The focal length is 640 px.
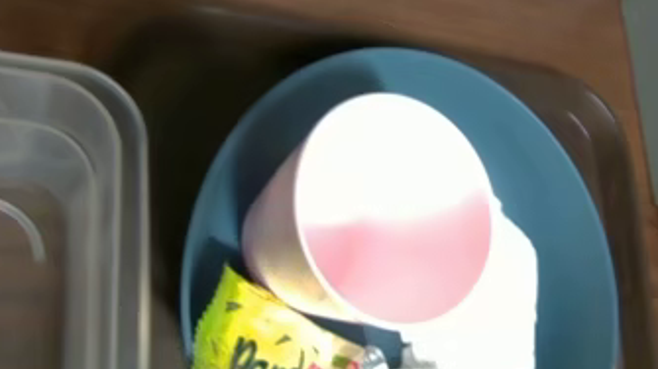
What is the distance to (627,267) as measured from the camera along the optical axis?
0.357 m

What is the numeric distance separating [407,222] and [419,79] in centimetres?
9.5

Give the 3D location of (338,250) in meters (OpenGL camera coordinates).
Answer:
(0.003, -0.020, -0.198)

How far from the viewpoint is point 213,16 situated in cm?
28.7

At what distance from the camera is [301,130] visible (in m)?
0.263

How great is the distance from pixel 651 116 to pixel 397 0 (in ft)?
0.623

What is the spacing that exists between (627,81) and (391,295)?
0.970ft

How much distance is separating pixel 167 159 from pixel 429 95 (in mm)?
118

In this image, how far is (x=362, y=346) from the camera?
0.256m

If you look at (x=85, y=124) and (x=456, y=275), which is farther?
(x=456, y=275)

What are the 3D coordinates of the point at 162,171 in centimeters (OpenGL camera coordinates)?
(-6.7, 0.5, -26.3)

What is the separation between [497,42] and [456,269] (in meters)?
0.198

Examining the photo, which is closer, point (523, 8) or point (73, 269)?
point (73, 269)

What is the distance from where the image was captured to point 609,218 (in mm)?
365

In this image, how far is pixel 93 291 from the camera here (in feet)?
0.603

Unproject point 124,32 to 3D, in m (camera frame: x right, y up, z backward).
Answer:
(-0.084, 0.063, -0.270)

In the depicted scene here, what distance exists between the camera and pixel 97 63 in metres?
0.262

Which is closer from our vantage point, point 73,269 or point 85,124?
point 85,124

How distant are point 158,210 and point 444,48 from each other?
0.179m

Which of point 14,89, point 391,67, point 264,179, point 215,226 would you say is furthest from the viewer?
point 391,67

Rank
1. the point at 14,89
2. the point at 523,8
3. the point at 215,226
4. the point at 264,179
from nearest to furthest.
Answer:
the point at 14,89 → the point at 215,226 → the point at 264,179 → the point at 523,8

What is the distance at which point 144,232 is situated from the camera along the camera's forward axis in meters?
0.161

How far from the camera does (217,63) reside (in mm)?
284
